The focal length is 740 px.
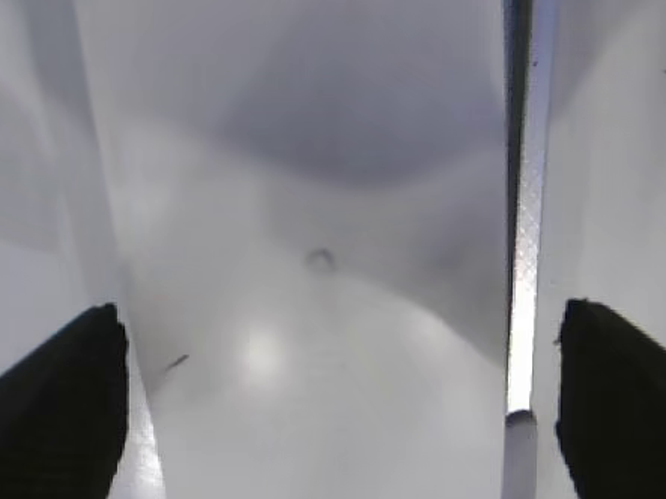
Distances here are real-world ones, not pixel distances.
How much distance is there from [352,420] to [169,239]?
46 millimetres

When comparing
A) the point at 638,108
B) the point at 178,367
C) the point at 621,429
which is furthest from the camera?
the point at 638,108

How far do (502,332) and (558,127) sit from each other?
0.052 meters

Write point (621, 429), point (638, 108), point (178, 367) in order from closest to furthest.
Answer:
point (621, 429), point (178, 367), point (638, 108)

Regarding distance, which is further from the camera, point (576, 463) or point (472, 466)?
point (472, 466)

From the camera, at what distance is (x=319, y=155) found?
0.110 metres

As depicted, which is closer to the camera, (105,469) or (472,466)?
(105,469)

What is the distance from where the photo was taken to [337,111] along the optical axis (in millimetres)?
109

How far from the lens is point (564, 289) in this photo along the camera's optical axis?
0.172 metres

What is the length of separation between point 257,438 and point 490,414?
0.042m

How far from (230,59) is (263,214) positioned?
0.93 inches

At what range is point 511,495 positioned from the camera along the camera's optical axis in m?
0.174

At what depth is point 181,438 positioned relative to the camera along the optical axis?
12.8 centimetres

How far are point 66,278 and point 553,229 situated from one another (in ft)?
0.348

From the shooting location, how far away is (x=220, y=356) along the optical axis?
0.400ft

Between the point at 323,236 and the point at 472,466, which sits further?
the point at 472,466

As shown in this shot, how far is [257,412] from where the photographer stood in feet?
0.419

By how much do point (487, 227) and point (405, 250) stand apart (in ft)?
0.046

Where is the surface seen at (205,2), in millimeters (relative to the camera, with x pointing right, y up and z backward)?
(-18, 35, -103)

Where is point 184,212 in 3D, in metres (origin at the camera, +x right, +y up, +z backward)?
(-0.022, 0.006, -0.112)

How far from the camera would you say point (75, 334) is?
0.105 metres

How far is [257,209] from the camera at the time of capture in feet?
0.369

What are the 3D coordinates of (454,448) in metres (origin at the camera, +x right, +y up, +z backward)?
(0.022, -0.036, -0.137)
